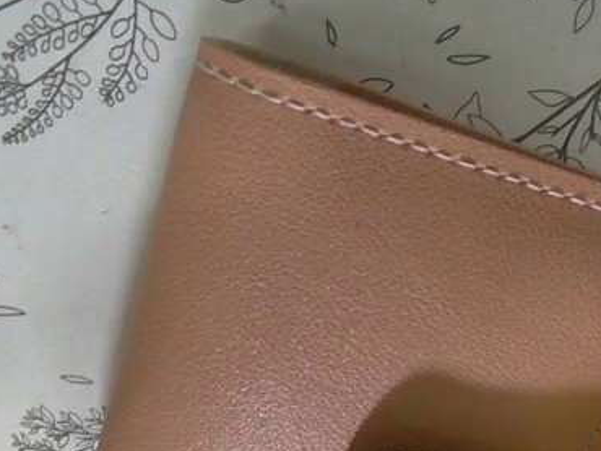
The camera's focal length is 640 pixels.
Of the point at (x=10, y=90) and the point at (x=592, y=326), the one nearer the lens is the point at (x=592, y=326).
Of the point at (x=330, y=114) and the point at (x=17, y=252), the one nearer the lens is the point at (x=330, y=114).
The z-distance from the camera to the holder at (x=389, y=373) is 9 centimeters.
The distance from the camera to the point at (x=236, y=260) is 8 centimeters.
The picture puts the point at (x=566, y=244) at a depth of 8 centimeters.
